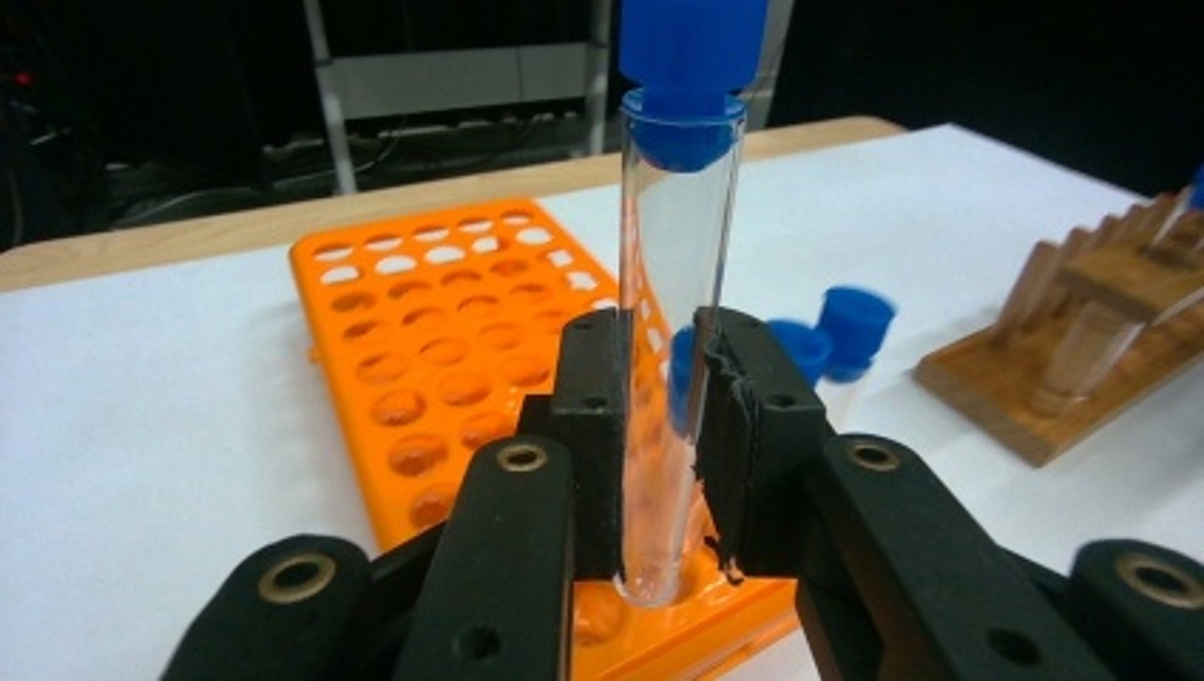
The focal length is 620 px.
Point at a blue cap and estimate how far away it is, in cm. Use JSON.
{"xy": [858, 313], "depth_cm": 14.0}
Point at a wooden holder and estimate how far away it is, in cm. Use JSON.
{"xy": [1091, 336], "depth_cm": 24.6}
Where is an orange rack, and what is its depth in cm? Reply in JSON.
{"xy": [444, 290], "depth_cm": 25.9}
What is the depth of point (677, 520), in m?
0.094
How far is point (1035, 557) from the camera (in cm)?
23.1
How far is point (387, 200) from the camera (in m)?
0.461
